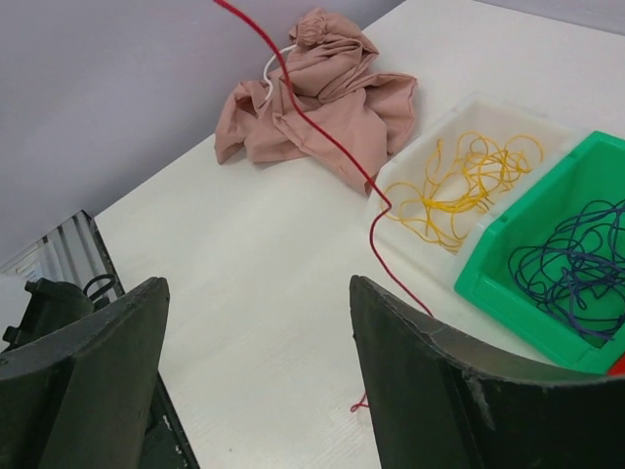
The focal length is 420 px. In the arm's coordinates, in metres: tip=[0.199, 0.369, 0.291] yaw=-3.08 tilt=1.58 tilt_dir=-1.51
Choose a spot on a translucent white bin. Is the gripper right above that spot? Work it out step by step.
Translucent white bin: pixel (485, 114)
Spot straight below the gripper: (371, 456)
Offset right in the image ≈ 0.179 m
Offset up in the image ≈ 0.296 m
Image right, in the arm's axes = (cos(yaw), sin(yaw)) = (cos(-3.08), sin(-3.08)) = (-0.998, -0.062)
Image up, in the arm's axes = (-sin(yaw), cos(yaw)) = (0.062, -0.998)
Move = offset right * image right + offset up * image up = 0.179 * (-0.998, -0.062) + 0.296 * (0.062, -0.998) = (-0.160, -0.307) m
Target = tip + move = (0.199, 0.369) + (-0.160, -0.307) = (0.039, 0.062) m
Length of the move = sqrt((-0.160)^2 + (-0.307)^2) = 0.346 m
Lined up (within 0.02 m)? 0.346 >= 0.02, so no
